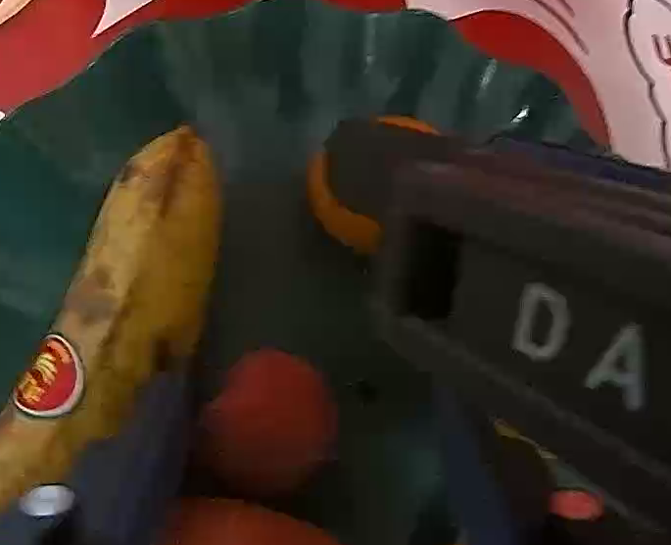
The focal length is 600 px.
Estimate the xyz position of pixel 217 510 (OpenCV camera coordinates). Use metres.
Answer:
(-0.022, 0.047, 0.110)

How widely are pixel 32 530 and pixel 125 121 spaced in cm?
11.4

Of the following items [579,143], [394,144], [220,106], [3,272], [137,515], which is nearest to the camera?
[137,515]

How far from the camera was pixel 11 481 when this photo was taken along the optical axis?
0.10 m

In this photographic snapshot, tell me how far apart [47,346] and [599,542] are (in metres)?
0.11

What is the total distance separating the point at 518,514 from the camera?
7.6cm

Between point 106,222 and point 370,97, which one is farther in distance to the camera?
point 370,97

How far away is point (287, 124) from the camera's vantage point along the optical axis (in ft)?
0.56

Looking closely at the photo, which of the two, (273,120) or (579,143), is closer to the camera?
(273,120)

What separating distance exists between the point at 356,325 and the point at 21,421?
0.09m

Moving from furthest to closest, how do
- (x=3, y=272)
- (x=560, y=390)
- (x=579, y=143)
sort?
(x=579, y=143)
(x=3, y=272)
(x=560, y=390)

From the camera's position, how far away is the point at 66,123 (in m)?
0.14

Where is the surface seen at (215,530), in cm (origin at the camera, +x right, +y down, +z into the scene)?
(-2.2, 4.8, 10.3)

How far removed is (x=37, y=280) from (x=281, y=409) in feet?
0.23

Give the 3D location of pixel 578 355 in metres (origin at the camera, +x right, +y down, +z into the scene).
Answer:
(0.017, 0.006, 0.039)

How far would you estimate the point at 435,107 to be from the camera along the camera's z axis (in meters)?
0.18

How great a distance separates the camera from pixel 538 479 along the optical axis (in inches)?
3.25

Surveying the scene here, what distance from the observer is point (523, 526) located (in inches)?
2.87

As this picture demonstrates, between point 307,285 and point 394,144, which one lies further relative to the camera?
point 307,285

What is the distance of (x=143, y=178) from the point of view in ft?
0.45

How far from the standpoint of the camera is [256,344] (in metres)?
0.16
